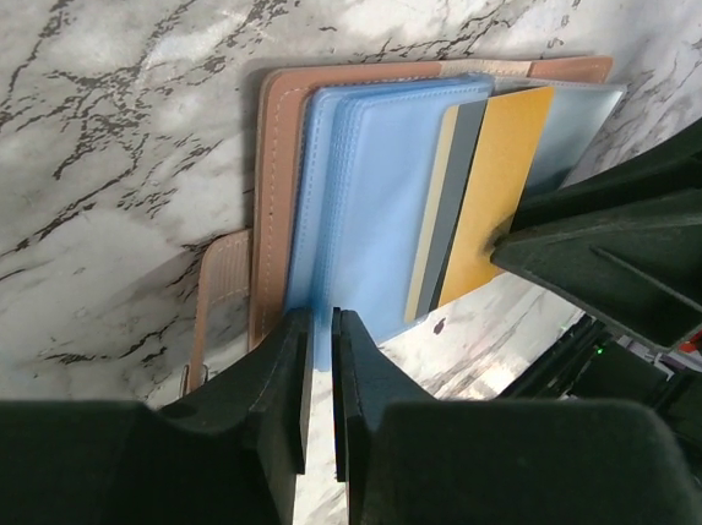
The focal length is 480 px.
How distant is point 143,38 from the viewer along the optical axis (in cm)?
9.0

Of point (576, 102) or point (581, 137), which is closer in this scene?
point (576, 102)

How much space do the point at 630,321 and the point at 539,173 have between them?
7.0 cm

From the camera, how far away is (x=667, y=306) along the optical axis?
7.44 inches

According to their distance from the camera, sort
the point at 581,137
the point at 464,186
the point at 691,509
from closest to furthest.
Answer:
the point at 691,509 → the point at 464,186 → the point at 581,137

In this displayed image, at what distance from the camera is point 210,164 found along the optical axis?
0.366 ft

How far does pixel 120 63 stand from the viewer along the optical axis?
8.9 cm

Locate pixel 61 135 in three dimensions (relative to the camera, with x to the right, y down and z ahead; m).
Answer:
(-0.054, -0.024, 0.089)

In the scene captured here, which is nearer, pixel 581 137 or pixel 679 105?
pixel 581 137

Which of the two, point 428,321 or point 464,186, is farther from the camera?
point 428,321

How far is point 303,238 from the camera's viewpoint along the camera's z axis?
132 millimetres

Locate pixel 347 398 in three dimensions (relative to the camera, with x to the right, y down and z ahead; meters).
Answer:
(-0.001, 0.023, 0.080)

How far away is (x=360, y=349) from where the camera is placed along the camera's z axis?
0.106 metres

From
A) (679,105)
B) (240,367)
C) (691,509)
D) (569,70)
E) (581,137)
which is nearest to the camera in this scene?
(691,509)

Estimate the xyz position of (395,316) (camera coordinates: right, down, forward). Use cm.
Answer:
(1.6, 2.0, 17.8)

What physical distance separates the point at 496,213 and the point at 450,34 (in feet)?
0.232

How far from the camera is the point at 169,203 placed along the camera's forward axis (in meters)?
0.110

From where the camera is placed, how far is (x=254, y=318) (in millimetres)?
142

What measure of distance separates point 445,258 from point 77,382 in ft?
0.406

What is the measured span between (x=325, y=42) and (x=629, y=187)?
0.445 ft

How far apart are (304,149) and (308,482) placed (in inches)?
6.91

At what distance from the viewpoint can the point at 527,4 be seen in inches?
6.10

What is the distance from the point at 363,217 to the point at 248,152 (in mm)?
37
